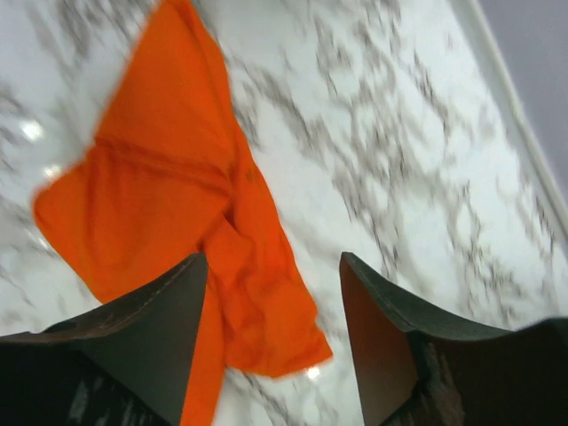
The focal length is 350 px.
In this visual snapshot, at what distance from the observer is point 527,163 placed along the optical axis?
1.372 feet

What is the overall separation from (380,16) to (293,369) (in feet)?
1.294

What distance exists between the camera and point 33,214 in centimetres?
31.3

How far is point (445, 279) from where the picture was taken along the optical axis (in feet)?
1.278

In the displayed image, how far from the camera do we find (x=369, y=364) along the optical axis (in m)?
0.098

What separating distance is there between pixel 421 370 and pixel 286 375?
30.1cm

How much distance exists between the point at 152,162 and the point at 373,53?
0.270 m

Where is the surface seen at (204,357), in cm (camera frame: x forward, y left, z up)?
(31.9, 7.5, -13.1)

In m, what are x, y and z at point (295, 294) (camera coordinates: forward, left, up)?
(0.341, -0.008, -0.077)

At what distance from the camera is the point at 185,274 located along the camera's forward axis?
0.386ft

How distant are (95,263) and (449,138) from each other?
0.397 metres

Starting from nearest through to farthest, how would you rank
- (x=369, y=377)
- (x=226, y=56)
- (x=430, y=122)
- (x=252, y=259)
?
(x=369, y=377), (x=252, y=259), (x=226, y=56), (x=430, y=122)

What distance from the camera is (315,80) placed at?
0.379m

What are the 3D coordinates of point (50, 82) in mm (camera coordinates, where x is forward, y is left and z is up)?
(333, 229, 128)

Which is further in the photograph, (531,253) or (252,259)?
(531,253)

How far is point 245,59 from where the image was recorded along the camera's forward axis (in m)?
0.367

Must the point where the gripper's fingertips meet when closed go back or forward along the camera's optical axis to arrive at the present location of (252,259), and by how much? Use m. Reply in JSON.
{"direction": "forward", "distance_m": 0.187}

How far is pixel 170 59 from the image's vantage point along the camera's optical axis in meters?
0.318

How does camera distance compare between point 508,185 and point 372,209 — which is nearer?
point 372,209

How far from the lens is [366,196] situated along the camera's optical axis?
0.380 m

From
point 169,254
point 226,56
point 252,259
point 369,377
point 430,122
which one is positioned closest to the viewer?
point 369,377

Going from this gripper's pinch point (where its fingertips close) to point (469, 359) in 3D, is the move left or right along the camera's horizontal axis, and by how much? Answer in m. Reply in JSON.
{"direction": "right", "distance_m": 0.031}

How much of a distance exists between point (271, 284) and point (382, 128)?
0.211 m

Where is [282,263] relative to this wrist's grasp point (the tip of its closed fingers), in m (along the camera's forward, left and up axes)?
(0.200, -0.002, -0.029)

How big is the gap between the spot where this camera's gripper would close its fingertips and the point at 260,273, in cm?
19.1

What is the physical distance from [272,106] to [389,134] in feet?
0.437
